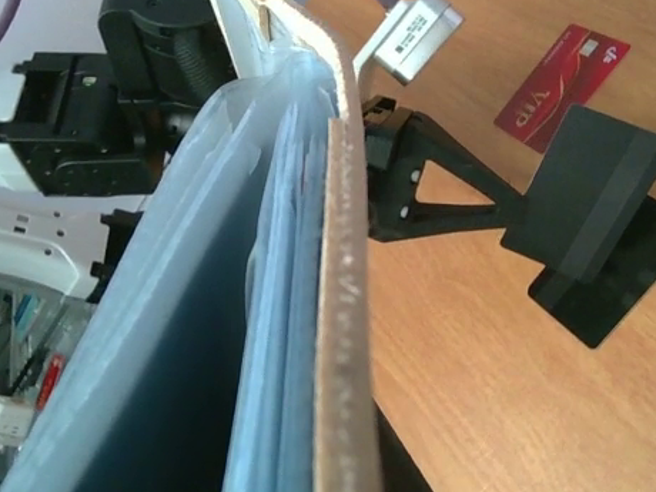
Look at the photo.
The range from the camera to the spot at (x=641, y=136) is 270mm.
The Euclidean distance from the spot at (x=33, y=139) to the spot at (x=641, y=136) measures 308mm.
Comparing the spot at (x=33, y=139) with the spot at (x=536, y=6), the nearer to the camera is the spot at (x=33, y=139).
From the viewpoint of this photo, the spot at (x=477, y=283) is 380mm away.
The distance from the camera to the spot at (x=60, y=136) is 292mm.
Measured from the camera, the farther of the spot at (x=69, y=226) and the spot at (x=648, y=455) is the spot at (x=69, y=226).
In the real scene, the spot at (x=648, y=455) and the spot at (x=536, y=6) are separated by 312mm, point to point.
